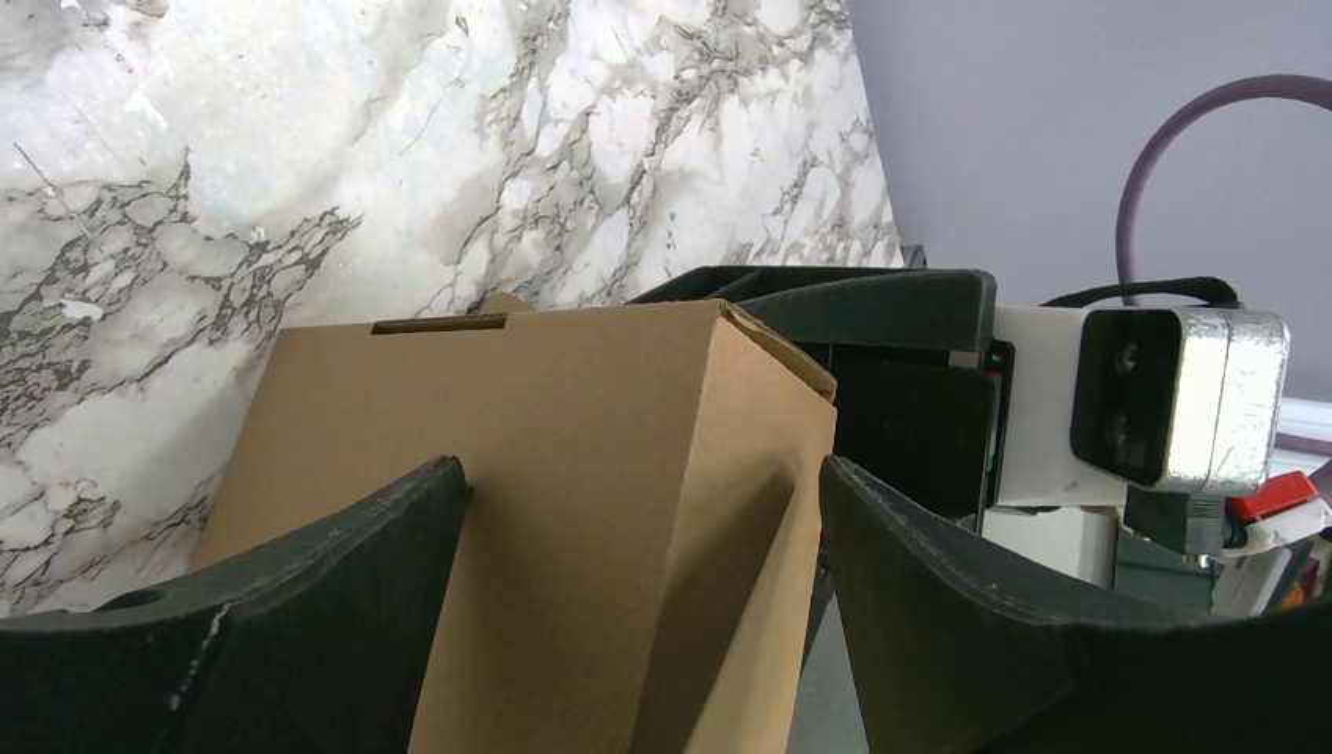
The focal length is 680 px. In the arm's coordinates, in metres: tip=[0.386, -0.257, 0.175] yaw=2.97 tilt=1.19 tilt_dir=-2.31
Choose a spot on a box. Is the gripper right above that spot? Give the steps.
Box: pixel (630, 420)
Where the gripper would land: (639, 471)
Offset right in the picture: about -0.015 m
Offset up in the picture: about 0.012 m
Picture right, in the arm's axes = (cos(yaw), sin(yaw)) = (cos(2.97), sin(2.97)) = (-0.985, 0.171)
Picture up, in the arm's axes = (-sin(yaw), cos(yaw)) = (-0.171, -0.985)
Move = offset right * picture right + offset up * picture up = -0.015 * (-0.985, 0.171) + 0.012 * (-0.171, -0.985) = (0.013, -0.014) m
New position = tip + move = (0.386, -0.257) + (0.013, -0.014) = (0.399, -0.271) m
Length of the move = sqrt(0.013^2 + (-0.014)^2) = 0.019 m
Lined up (within 0.02 m)? 0.019 < 0.02, so yes
